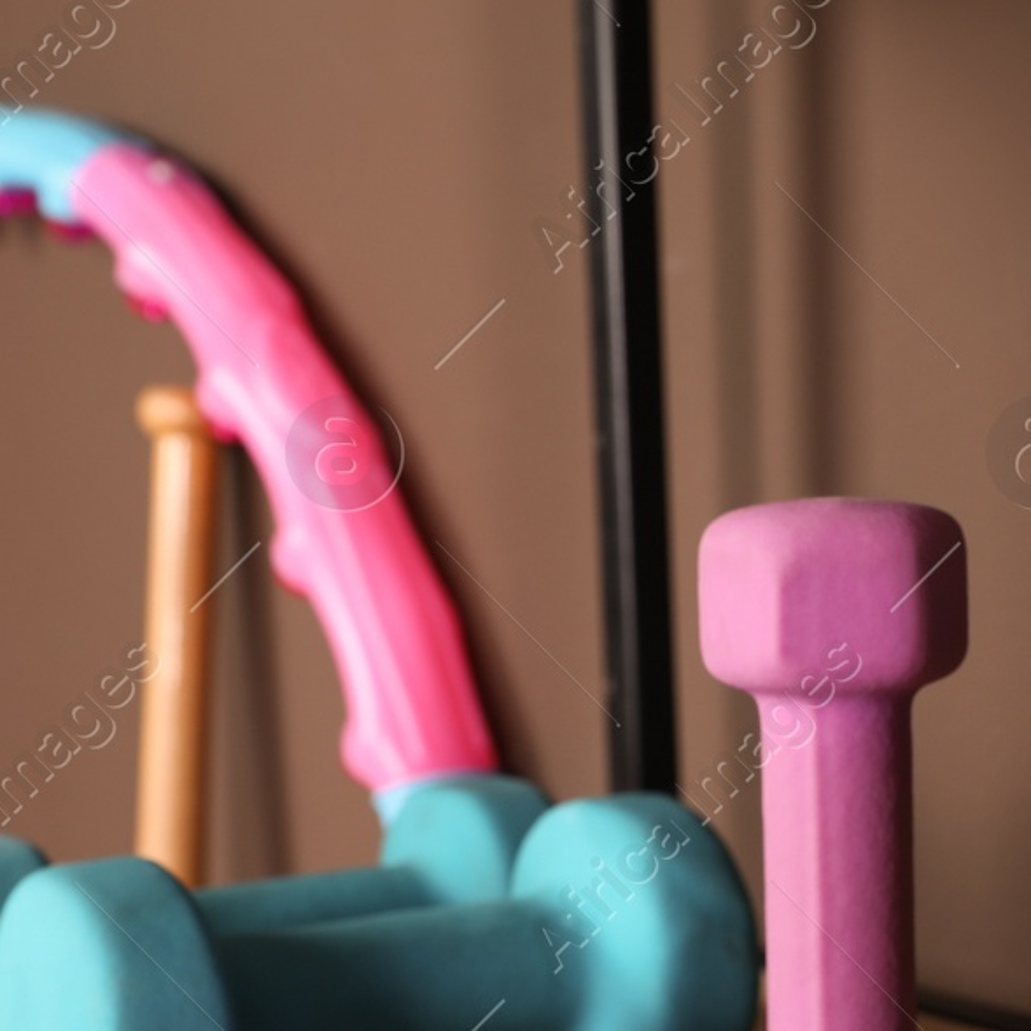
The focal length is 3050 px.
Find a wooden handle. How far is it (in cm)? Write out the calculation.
Location: (177, 631)
Endpoints: (172, 870), (184, 389)
Span in pixels = sqrt((184 - 172)**2 + (870 - 389)**2) = 481 px
Real span ~ 15.8 cm
Distance = focal length * real span / span in pixels = 3050 * 15.8 / 481 = 100.2 cm
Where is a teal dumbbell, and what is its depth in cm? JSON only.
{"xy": [413, 981], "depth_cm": 67.8}
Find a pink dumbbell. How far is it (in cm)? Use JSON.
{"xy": [848, 870], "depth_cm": 56.4}
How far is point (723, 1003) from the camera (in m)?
0.689
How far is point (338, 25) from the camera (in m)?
0.959
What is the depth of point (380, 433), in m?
0.954
